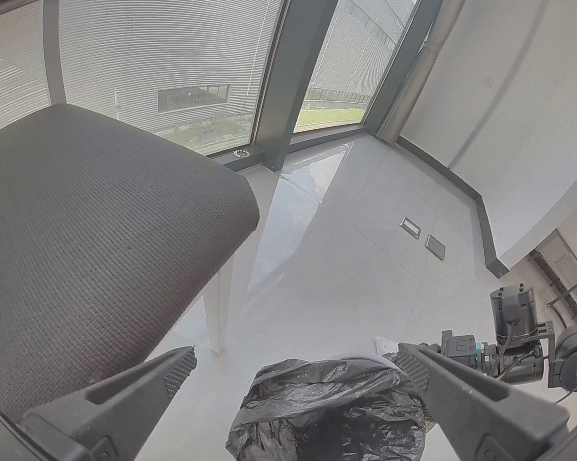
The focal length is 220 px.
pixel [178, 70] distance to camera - 0.523m.
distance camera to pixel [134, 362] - 0.072m.
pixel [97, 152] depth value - 0.142m.
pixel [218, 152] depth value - 0.875m.
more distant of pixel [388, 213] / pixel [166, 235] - Pixel [388, 213].
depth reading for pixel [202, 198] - 0.137m.
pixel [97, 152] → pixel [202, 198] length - 0.114m.
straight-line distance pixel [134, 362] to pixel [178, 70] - 0.745m.
